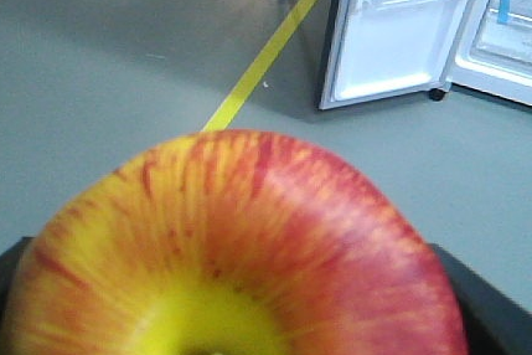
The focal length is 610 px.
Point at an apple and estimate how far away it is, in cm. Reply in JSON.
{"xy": [232, 294], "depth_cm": 8.6}
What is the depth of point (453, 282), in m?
0.097
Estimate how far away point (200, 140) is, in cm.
9.8
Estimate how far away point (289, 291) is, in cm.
8.4
